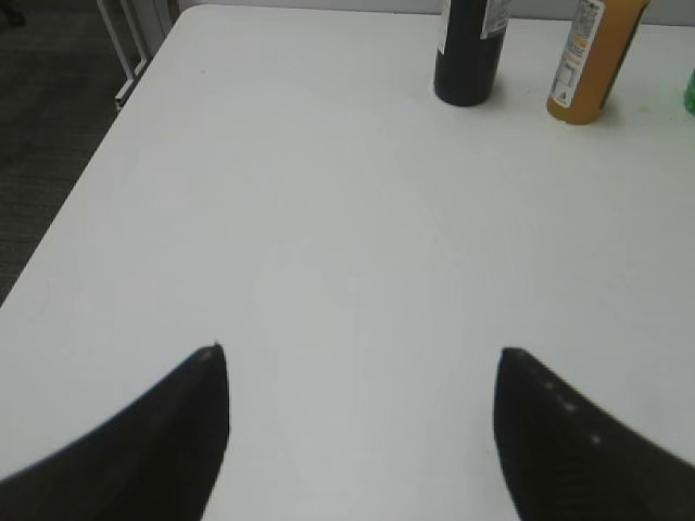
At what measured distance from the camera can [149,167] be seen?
18.70 inches

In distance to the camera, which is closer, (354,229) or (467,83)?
(354,229)

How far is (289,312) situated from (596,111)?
0.347m

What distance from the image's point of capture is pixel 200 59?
0.589m

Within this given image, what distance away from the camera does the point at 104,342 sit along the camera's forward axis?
0.364m

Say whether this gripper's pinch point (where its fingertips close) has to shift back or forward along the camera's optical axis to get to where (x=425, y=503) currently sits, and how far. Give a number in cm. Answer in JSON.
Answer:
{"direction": "forward", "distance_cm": 17.8}

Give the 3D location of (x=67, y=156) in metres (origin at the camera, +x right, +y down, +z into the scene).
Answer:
(-0.783, -0.240, 1.509)

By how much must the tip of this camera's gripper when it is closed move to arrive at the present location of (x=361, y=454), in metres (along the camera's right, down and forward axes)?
(0.005, 0.089, 0.195)

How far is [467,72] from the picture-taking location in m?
0.501

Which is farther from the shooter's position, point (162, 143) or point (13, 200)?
point (13, 200)

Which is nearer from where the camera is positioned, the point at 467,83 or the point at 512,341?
the point at 512,341

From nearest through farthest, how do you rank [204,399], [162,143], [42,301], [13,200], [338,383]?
[204,399] < [338,383] < [42,301] < [162,143] < [13,200]

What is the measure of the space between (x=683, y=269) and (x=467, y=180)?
0.571 ft

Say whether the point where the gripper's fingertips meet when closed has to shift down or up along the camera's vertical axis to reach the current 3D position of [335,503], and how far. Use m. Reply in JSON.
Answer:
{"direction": "down", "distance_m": 0.109}

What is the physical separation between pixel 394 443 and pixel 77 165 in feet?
4.720

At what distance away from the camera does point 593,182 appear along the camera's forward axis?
459mm

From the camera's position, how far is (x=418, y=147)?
49.1 cm

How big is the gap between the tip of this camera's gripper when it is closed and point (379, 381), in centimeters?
22.9

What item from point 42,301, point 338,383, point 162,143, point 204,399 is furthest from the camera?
point 162,143

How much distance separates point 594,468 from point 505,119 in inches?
18.94

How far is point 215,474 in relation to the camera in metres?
0.113

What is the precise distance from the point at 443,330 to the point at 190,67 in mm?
402

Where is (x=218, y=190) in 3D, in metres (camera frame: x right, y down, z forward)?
(-0.110, -0.044, 0.456)

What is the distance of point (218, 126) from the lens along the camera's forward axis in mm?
512

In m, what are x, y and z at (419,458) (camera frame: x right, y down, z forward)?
(0.042, 0.126, 0.312)

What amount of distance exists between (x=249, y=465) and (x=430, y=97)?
386 mm

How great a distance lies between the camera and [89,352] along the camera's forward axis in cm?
35.9
